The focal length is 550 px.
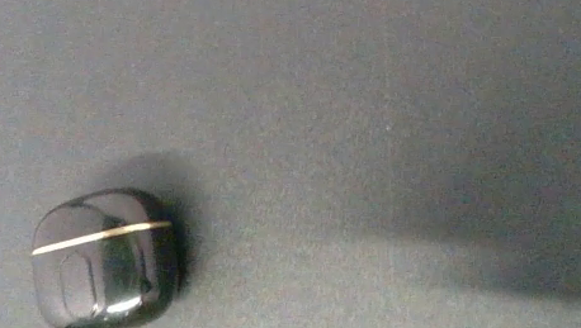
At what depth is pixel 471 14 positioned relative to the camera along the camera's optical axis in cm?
14.5

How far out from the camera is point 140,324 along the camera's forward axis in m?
0.175

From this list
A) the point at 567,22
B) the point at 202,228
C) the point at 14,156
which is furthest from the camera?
the point at 14,156

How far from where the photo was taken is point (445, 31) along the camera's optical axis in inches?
5.80

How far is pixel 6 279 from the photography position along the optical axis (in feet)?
0.723

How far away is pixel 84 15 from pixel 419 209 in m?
0.147

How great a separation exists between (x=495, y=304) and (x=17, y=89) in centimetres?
19.7

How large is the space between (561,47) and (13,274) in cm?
20.9

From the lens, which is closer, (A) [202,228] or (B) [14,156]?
(A) [202,228]

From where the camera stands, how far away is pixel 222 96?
0.179m

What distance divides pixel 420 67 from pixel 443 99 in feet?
0.036

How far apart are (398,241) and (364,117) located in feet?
0.117

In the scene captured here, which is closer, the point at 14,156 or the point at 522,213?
the point at 522,213

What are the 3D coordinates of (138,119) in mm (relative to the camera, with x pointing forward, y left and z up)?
(194, 54, 16)

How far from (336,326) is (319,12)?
92 millimetres

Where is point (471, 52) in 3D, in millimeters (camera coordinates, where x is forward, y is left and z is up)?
(144, -48, 30)

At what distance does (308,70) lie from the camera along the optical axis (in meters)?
0.165

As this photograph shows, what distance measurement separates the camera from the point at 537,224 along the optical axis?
0.135 m

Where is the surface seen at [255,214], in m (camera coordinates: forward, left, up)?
(0.171, 0.011, -0.015)

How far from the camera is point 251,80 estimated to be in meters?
0.174

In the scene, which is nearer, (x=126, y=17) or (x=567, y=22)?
(x=567, y=22)

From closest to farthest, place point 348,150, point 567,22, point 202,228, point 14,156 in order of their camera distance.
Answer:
point 567,22
point 348,150
point 202,228
point 14,156

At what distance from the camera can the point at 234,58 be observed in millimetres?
177
